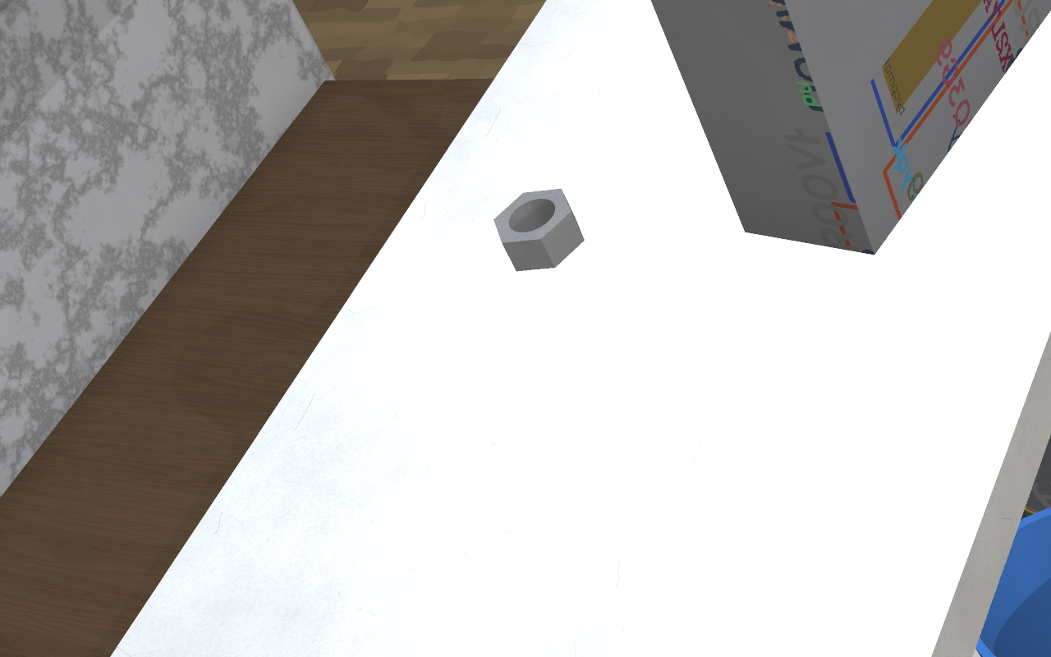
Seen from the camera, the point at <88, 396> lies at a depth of 61.9 inches.
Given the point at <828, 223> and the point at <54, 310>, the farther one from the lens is the point at <54, 310>.
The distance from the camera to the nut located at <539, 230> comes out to 19.5 inches.
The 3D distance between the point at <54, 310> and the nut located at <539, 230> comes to 44.0 inches.
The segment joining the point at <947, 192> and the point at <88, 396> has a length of 47.2 inches.
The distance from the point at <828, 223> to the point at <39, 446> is 46.6 inches.
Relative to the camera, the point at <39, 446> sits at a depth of 60.9 inches.
